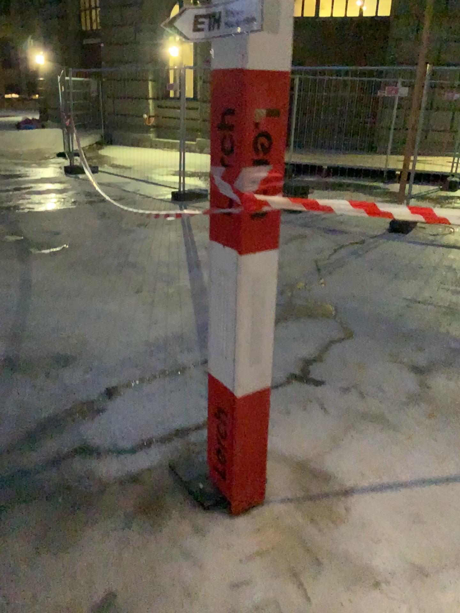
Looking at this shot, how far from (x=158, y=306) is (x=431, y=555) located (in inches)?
103

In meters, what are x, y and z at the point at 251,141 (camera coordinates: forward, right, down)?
(1.40, 0.06, -0.44)

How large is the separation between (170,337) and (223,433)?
164 centimetres

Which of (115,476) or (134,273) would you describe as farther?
(134,273)

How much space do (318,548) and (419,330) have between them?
2273mm

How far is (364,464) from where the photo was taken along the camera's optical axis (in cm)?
225

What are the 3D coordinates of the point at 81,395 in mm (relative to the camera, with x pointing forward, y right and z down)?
(2654, -769, 497)

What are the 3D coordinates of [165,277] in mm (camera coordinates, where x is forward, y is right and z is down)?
(4617, -578, -200)

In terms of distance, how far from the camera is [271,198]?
1.49 metres

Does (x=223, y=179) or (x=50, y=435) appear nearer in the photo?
(x=223, y=179)

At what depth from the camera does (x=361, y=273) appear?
16.3ft

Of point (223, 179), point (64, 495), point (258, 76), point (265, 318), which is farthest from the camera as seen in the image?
point (64, 495)

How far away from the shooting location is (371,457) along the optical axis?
7.54ft

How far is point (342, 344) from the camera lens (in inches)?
134

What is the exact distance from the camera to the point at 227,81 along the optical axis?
4.49 feet

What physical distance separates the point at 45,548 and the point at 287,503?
90 cm

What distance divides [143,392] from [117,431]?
37 centimetres

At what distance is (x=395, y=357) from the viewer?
10.8 ft

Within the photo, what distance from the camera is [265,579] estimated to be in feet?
5.45

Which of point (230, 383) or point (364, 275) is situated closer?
point (230, 383)

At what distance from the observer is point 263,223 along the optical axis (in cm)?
151

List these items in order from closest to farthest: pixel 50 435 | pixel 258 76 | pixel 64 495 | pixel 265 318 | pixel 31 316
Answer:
pixel 258 76
pixel 265 318
pixel 64 495
pixel 50 435
pixel 31 316

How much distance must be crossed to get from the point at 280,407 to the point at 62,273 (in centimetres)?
269
